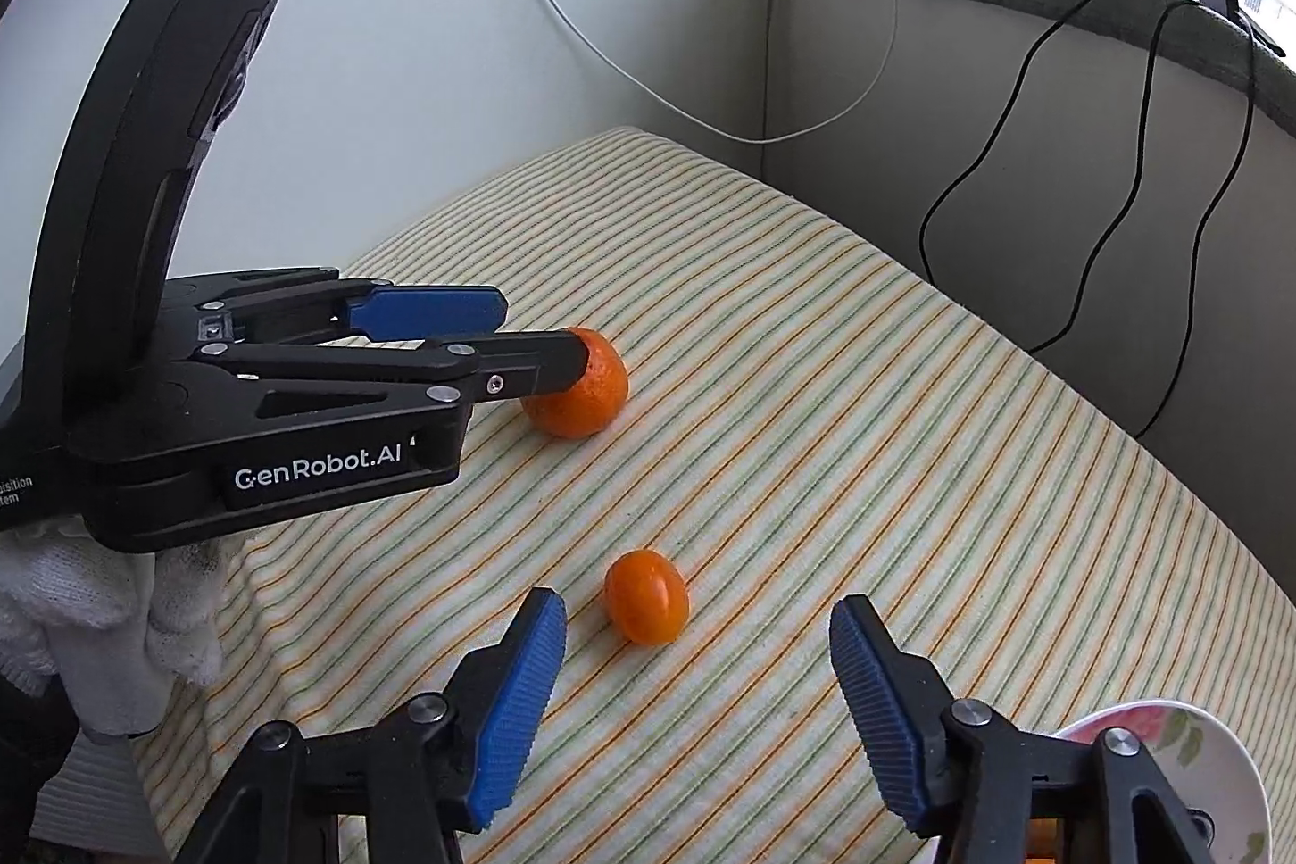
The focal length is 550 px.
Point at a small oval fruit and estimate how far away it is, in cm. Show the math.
Location: (647, 596)
Endpoints: (616, 559), (676, 639)
Size in pixels = √((676 − 616)² + (639 − 559)²) = 100 px
Physical size ≈ 2.8 cm
Depth = focal length × physical size ÷ size in pixels = 550 × 2.8 ÷ 100 = 15.4 cm
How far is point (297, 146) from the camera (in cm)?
19.7
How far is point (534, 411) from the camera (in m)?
0.185
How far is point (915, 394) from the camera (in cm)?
20.0
